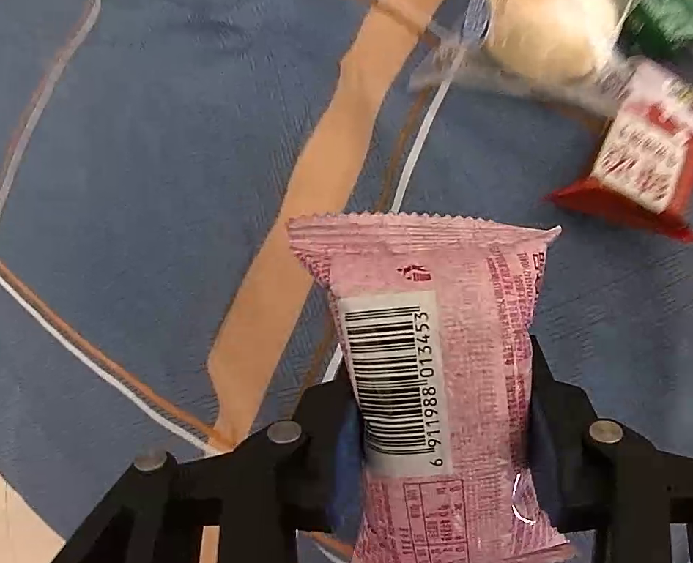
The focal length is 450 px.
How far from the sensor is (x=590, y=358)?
145 mm

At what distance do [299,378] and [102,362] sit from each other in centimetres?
9.3

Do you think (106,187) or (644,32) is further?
(106,187)

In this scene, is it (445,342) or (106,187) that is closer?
(445,342)

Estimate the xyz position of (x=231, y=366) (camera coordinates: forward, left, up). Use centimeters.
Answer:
(16.6, 4.4, -3.2)

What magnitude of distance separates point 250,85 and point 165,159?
4.9 centimetres

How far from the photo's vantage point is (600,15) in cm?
12.5

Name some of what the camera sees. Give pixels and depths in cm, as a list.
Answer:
- blue tablecloth (133,111): 19.0 cm
- pink snack packet (434,353): 8.8 cm

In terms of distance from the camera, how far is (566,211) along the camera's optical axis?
0.500ft

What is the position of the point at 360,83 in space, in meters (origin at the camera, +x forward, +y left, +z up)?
(0.171, -0.003, 0.079)

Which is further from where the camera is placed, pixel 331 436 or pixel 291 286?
pixel 291 286

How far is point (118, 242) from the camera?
18.2 centimetres

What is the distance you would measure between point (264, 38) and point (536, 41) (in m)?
0.12

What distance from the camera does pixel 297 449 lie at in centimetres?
8.0

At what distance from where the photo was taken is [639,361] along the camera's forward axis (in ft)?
0.47

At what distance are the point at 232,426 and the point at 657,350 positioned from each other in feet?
0.54

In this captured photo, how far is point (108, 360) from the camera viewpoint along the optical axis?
0.18m

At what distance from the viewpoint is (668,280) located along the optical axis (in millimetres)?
143
